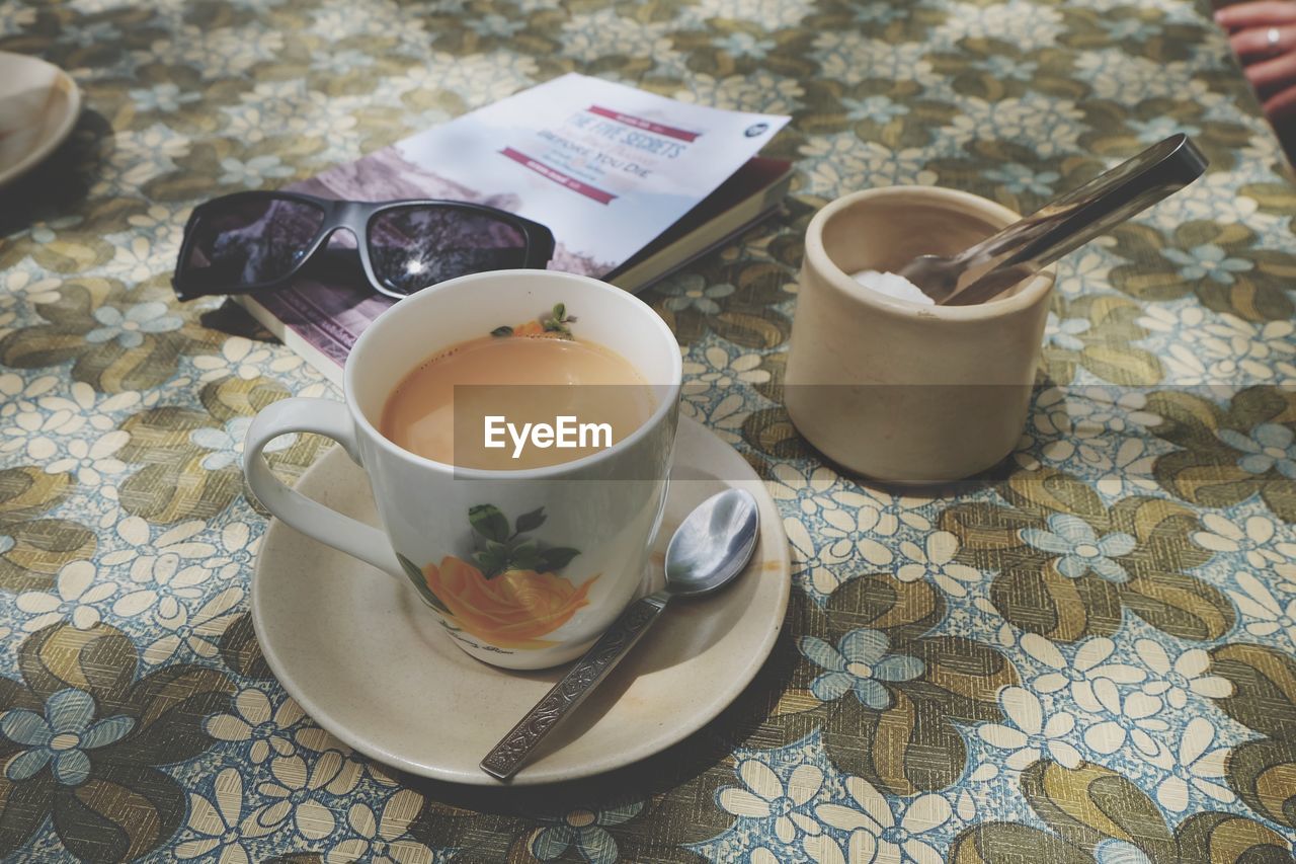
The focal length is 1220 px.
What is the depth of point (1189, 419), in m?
0.407
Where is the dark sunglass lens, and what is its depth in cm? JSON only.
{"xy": [439, 245], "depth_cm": 44.1}
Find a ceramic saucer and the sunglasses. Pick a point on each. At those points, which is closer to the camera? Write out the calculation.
Ceramic saucer: at (473, 699), depth ≈ 30.8 cm
Sunglasses: at (376, 230), depth ≈ 44.1 cm
Depths: 30.8 < 44.1
Answer: ceramic saucer
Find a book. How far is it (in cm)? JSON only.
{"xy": [556, 179], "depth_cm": 48.0}
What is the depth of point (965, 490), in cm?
38.1
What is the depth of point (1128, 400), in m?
0.414
